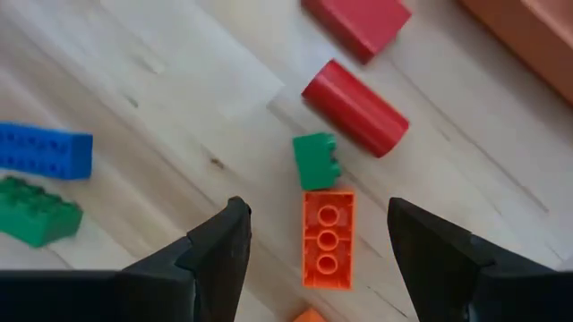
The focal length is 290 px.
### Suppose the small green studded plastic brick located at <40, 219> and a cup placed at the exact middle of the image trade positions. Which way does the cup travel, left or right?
left

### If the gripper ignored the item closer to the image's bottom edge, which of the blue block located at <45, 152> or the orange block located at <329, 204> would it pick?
the blue block

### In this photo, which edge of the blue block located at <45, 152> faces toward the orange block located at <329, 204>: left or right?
right

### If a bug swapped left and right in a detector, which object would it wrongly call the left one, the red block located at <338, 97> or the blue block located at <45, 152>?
the red block

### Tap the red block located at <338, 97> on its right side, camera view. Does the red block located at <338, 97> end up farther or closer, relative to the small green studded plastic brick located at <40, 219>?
closer

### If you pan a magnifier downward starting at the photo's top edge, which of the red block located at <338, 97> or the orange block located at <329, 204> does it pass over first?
the red block

